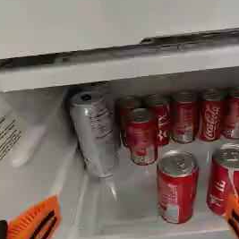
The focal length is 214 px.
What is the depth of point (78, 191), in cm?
38.4
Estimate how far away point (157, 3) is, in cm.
14.5
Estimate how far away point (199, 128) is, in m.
0.479
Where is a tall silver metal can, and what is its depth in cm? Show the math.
Pixel: (98, 136)
Endpoints: (85, 91), (109, 174)
Size in the image = sqrt((109 - 85)^2 + (174 - 91)^2) = 86 px
Real size ≈ 15.9 cm
Depth = focal length * real size / size in the image = 214 * 15.9 / 86 = 39.6 cm
